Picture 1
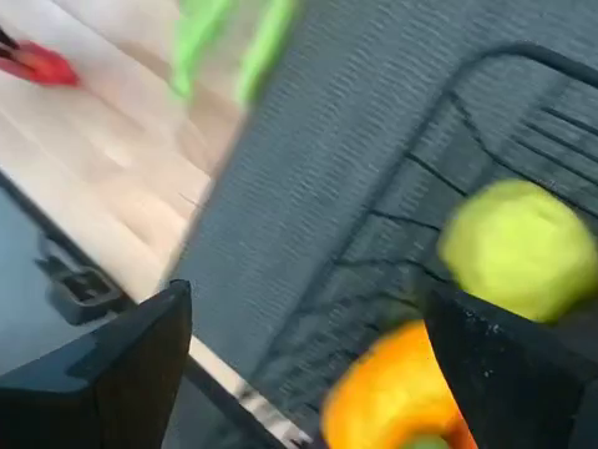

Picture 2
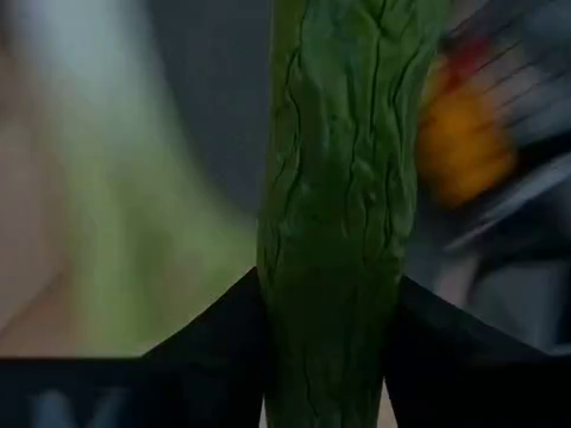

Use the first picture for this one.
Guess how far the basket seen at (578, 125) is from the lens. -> 25.0 centimeters
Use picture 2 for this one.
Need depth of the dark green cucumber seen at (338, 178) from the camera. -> 7.1 centimeters
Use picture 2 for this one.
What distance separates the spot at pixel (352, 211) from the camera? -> 7.3 centimeters
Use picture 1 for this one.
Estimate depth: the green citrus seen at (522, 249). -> 20.4 centimeters
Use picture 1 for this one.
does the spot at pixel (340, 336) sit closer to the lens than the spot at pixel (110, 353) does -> nope
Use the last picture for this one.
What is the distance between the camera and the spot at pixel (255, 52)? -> 34.5 centimeters
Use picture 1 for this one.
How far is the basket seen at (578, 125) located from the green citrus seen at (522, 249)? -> 10.3 centimeters
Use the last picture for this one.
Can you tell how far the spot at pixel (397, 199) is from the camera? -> 7.3 centimeters
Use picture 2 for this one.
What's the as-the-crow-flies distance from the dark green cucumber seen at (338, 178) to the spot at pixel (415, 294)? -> 3.3 centimeters
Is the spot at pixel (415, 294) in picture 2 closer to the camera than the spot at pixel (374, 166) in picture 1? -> yep
